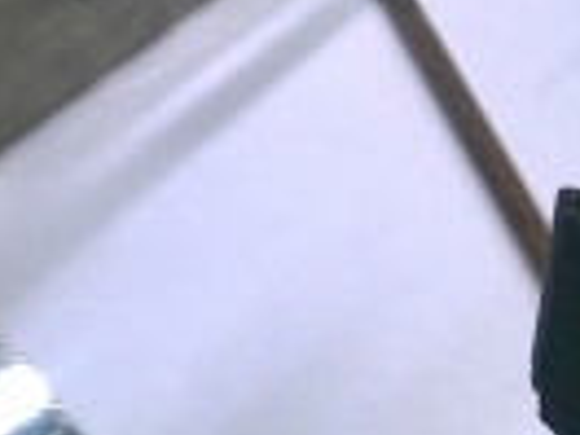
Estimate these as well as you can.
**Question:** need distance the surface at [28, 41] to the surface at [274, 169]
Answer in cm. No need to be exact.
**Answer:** That's roughly 6 cm.

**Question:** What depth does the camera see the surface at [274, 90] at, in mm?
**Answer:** Approximately 233 mm.

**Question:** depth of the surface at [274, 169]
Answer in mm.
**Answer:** It's 220 mm away.

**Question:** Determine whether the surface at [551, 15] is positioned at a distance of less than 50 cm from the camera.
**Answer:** Yep.

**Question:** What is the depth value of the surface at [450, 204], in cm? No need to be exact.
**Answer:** It's roughly 22 cm from the lens.

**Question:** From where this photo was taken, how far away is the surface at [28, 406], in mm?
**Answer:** The surface at [28, 406] sits about 172 mm away.

